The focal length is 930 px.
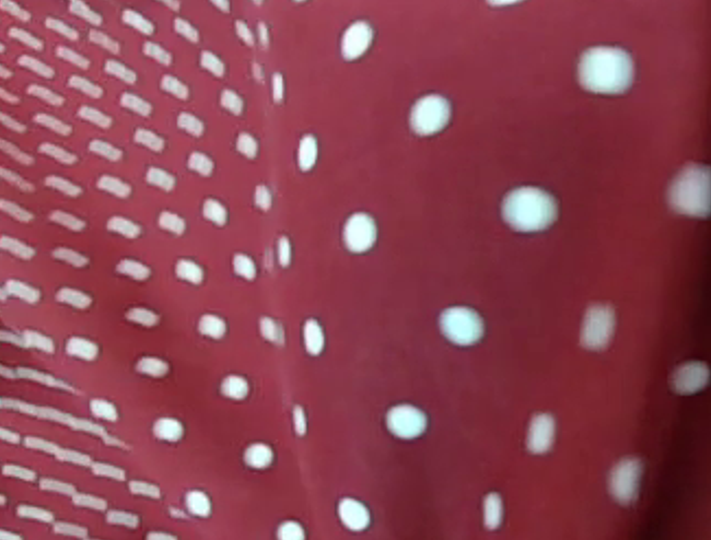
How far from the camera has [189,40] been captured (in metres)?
0.208

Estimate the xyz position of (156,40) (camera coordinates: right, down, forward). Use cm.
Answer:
(-5.0, -5.5, 21.4)

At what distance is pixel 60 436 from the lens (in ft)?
0.751

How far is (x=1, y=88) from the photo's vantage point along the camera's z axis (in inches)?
9.30

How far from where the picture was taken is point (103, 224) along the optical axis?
220 mm

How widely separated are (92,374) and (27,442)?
1.46 inches

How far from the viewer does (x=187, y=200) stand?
0.689ft

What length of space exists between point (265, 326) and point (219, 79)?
56 mm

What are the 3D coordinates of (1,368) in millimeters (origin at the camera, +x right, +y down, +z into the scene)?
(-99, 24, 235)

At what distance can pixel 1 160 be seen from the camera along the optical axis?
0.766ft

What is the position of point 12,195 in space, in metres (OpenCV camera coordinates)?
(-0.093, -0.020, 0.231)

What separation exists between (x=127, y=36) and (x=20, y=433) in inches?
4.16

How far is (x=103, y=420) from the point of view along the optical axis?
0.708 ft

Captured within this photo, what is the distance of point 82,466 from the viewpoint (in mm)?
227

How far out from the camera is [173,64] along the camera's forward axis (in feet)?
0.692

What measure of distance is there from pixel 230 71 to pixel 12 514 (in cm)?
13.3
